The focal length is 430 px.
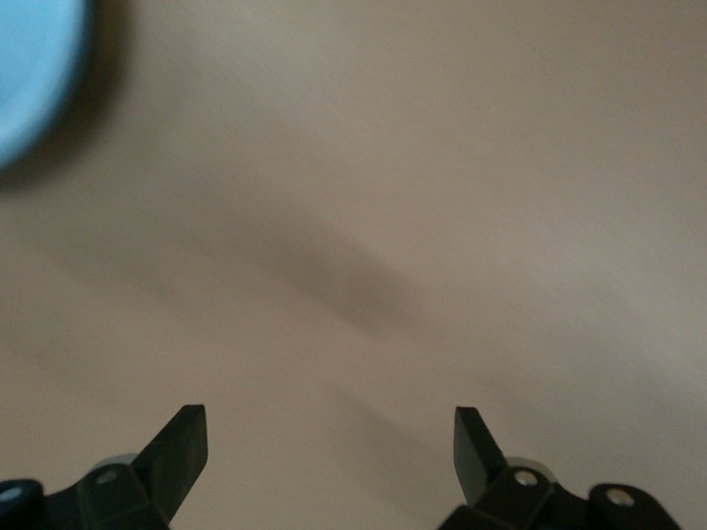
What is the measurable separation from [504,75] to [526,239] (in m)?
0.079

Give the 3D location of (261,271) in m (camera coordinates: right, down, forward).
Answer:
(-0.052, 0.001, 0.232)

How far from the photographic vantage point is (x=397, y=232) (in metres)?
0.220

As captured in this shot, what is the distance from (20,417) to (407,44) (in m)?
0.316

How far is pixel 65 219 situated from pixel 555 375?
0.926 feet

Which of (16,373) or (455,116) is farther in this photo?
(16,373)

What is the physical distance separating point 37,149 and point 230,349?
0.497ft

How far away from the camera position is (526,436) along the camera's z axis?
23.4 centimetres

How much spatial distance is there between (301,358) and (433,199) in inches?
4.42

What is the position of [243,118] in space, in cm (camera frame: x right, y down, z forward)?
(-5.8, -7.7, 21.8)

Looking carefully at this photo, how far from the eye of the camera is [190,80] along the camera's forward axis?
0.716 feet

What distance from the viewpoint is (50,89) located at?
0.687 feet

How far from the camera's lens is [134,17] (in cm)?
21.5

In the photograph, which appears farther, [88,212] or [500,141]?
[88,212]

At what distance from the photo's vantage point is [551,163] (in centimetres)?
20.5

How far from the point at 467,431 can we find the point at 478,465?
0.55 inches

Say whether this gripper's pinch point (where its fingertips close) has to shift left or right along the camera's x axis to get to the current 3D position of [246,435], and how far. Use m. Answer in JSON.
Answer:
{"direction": "left", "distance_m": 0.055}

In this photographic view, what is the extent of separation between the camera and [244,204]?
22.6cm

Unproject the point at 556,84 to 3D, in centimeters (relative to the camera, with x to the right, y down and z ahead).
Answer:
(9.3, -8.7, 19.9)

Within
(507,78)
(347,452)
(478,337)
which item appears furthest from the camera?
(347,452)

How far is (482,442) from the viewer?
0.124 metres

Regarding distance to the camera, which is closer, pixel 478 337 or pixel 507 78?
pixel 507 78

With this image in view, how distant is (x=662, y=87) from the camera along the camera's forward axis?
7.63 inches

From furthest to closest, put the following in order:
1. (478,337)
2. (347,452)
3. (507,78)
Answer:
(347,452) > (478,337) > (507,78)

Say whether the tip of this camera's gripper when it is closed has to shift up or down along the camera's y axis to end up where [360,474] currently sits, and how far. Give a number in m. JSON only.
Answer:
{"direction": "down", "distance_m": 0.058}

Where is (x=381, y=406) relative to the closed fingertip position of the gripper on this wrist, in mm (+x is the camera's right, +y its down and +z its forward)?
(24, 15, 76)

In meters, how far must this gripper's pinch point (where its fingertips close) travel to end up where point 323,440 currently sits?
0.093
